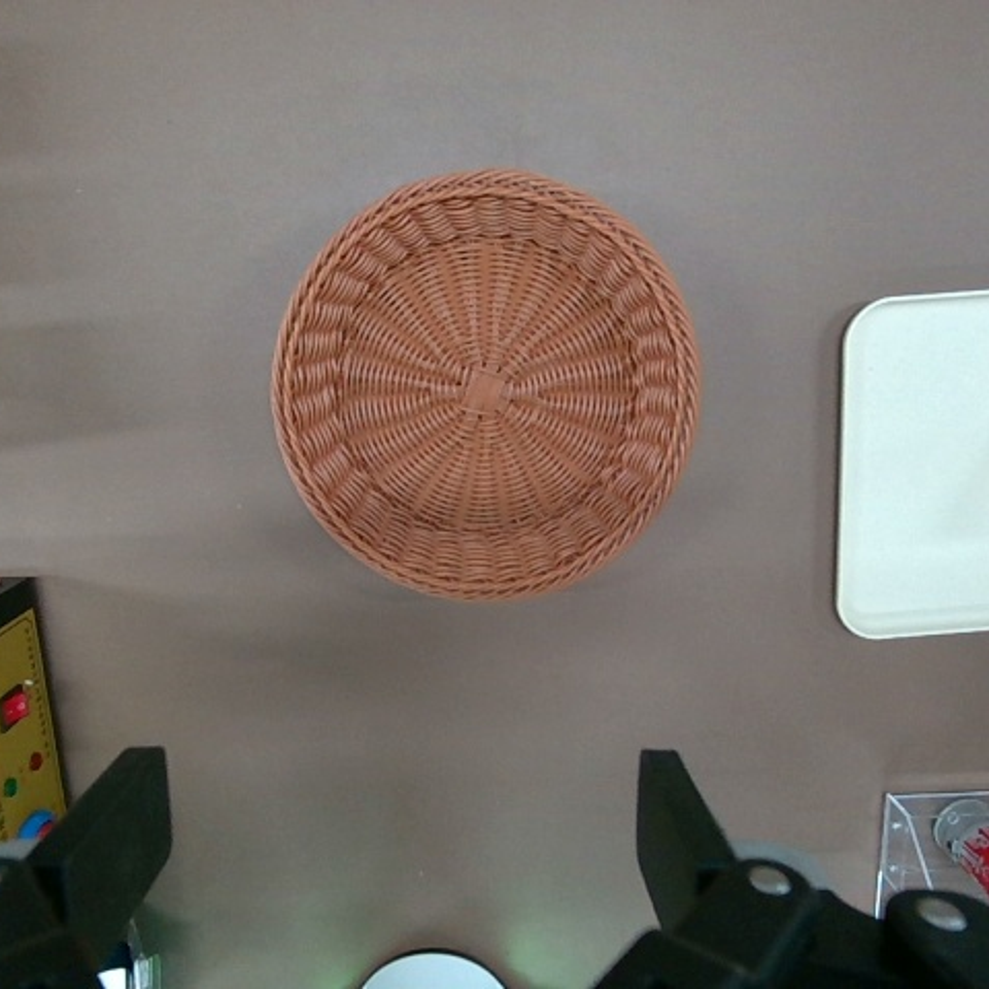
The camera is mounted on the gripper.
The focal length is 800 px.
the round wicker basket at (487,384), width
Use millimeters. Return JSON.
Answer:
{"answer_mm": 292}
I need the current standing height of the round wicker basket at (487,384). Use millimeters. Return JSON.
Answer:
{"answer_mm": 59}
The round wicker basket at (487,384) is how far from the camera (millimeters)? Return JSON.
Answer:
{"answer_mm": 590}
